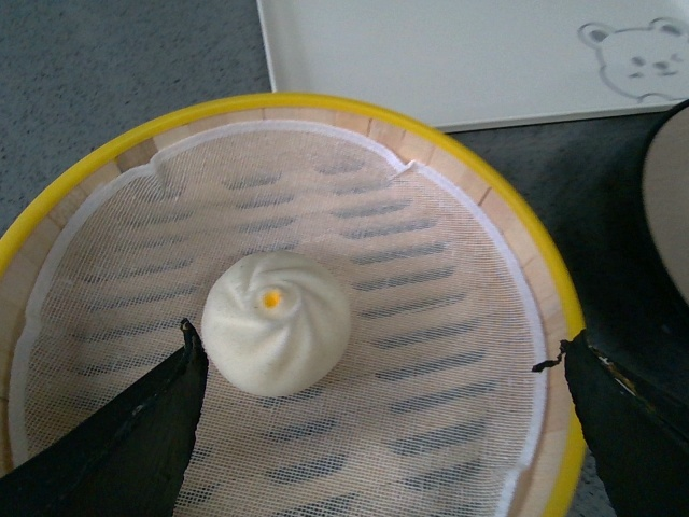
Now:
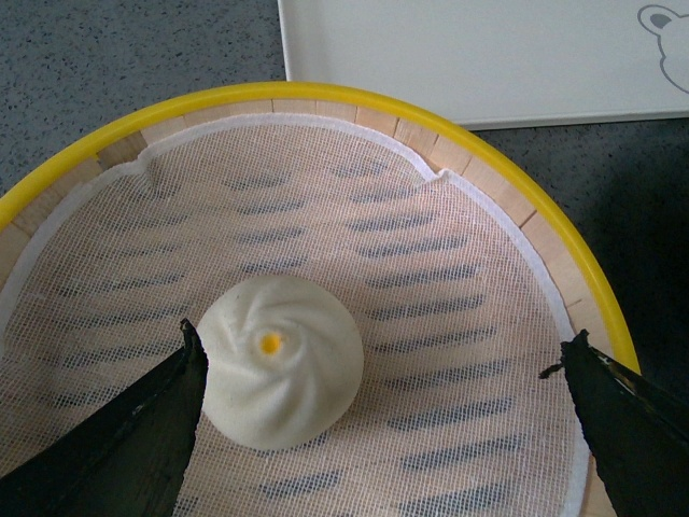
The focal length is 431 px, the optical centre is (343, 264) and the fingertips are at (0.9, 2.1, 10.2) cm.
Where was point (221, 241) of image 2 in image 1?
[223, 231]
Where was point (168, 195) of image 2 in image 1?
[175, 195]
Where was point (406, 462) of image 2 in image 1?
[393, 406]
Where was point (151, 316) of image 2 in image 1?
[165, 296]
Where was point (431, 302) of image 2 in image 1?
[408, 273]
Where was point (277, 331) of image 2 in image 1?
[276, 289]
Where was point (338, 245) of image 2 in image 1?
[325, 229]
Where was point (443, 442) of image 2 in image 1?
[424, 388]
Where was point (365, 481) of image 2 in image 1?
[358, 423]
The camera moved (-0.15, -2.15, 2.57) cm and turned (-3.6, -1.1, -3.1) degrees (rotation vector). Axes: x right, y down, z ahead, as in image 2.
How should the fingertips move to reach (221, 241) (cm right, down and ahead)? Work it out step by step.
In image 1: (223, 231)
Lens distortion: small
Corrected for the turn = (223, 231) rotated by (3.6, 1.1, 3.1) degrees = (234, 198)
Disparity in y = 198 - 241 = -43 px
Pixels from centre = 198 - 264 = -66 px
Depth = (focal length * move down - pixels from centre * move ahead) / disparity = (431 * (-2.15) - (-66) * 2.57) / (-43) = (-926.65 - (-169.62)) / (-43) = -757.03 / (-43) = 17.6 cm
Right of the camera = (x - centre x) * depth / focal length = (221 - 343) * 17.6 / 431 = -5.0 cm
Down from the camera = (y - centre y) * depth / focal length = (241 - 264) * 17.6 / 431 = -0.9 cm
Offset = (right, down, depth) - fingertips = (-5.0, -0.9, 17.6) - (0.9, 2.1, 10.2) = (-5.9, -3.0, 7.4) cm
Would the fingertips close on that exact spot? no
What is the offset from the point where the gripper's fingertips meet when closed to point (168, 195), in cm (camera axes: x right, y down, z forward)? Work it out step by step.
In image 1: (175, 195)
Lens distortion: small
Corrected for the turn = (175, 195) rotated by (3.6, 1.1, 3.1) degrees = (187, 159)
Disparity in y = 159 - 195 = -36 px
Pixels from centre = 159 - 264 = -105 px
Depth = (focal length * move down - pixels from centre * move ahead) / disparity = (431 * (-2.15) - (-105) * 2.57) / (-36) = (-926.65 - (-269.85)) / (-36) = -656.8 / (-36) = 18.2 cm
Right of the camera = (x - centre x) * depth / focal length = (168 - 343) * 18.2 / 431 = -7.4 cm
Down from the camera = (y - centre y) * depth / focal length = (195 - 264) * 18.2 / 431 = -2.9 cm
Offset = (right, down, depth) - fingertips = (-7.4, -2.9, 18.2) - (0.9, 2.1, 10.2) = (-8.3, -5.0, 8.0) cm
Would the fingertips close on that exact spot? no
